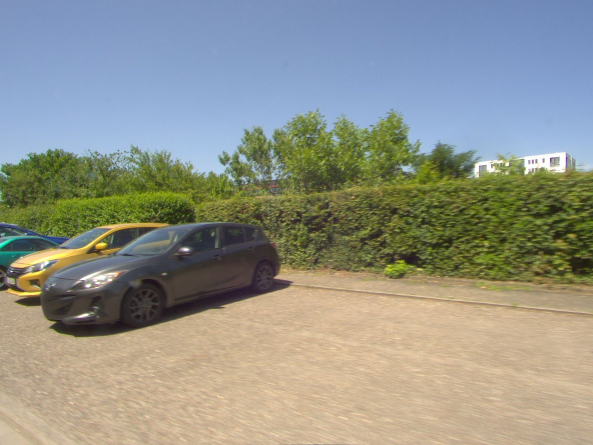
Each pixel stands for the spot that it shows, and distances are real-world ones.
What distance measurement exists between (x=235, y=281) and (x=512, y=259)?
17.9ft

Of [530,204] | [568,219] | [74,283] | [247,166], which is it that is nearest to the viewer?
[74,283]

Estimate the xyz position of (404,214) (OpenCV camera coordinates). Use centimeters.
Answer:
(250, -17, 831)

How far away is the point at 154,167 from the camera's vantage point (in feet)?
70.3

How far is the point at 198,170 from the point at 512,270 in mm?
18491

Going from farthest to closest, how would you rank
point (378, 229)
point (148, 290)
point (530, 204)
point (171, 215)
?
1. point (171, 215)
2. point (378, 229)
3. point (530, 204)
4. point (148, 290)

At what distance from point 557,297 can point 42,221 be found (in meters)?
23.5

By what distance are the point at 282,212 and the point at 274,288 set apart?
123 inches

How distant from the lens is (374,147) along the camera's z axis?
9901 millimetres

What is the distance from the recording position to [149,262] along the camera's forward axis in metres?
5.74

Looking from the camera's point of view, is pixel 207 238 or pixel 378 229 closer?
pixel 207 238

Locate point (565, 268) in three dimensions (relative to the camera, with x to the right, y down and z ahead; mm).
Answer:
(5056, 833, 6538)

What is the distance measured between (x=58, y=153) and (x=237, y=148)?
130 feet

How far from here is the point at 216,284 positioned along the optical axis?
6.55 m

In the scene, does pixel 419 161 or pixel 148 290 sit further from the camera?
pixel 419 161

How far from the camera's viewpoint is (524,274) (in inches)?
274

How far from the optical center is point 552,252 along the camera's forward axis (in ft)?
22.3

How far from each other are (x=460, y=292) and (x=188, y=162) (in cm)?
1678

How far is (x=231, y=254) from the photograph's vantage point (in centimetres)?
683

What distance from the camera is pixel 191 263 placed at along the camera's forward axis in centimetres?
617

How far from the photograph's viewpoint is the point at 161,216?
14.1 meters

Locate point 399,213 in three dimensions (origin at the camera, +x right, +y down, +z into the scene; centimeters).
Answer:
(242, -20, 839)

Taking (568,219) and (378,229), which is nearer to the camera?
(568,219)
